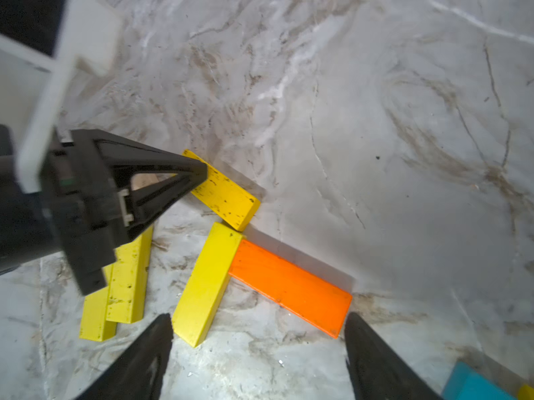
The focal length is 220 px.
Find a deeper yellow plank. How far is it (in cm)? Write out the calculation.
Location: (126, 297)
Edge pixels: (112, 271), (147, 275)
Span in the image = sqrt((147 - 112)^2 + (275 - 271)^2) = 35 px
Physical span: about 3.3 cm
Depth = focal length * physical span / span in the image = 220 * 3.3 / 35 = 20.7 cm
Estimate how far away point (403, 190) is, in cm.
16.9
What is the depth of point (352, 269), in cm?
16.8
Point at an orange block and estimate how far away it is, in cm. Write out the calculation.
Location: (291, 286)
Edge pixels: (281, 305), (300, 268)
Span in the image = sqrt((300 - 281)^2 + (305 - 268)^2) = 42 px
Physical span: about 2.9 cm
Depth = focal length * physical span / span in the image = 220 * 2.9 / 42 = 15.2 cm
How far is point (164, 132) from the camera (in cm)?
24.9
